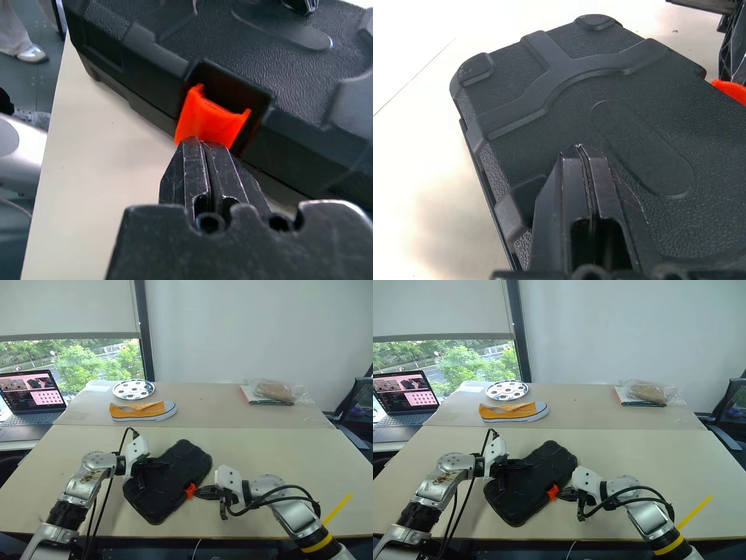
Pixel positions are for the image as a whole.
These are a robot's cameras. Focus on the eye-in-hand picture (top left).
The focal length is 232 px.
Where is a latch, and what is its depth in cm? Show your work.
Position in the image: (211, 118)
Opposite edges: (182, 110), (235, 138)
Apparent size = √((235 - 182)² + (138 - 110)²) = 60 px
Actual size ≈ 3.0 cm
Distance = focal length · actual size / apparent size = 232 · 3.0 / 60 = 11.6 cm
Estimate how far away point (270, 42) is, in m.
0.118
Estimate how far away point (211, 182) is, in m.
0.074
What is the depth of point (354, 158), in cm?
9.3
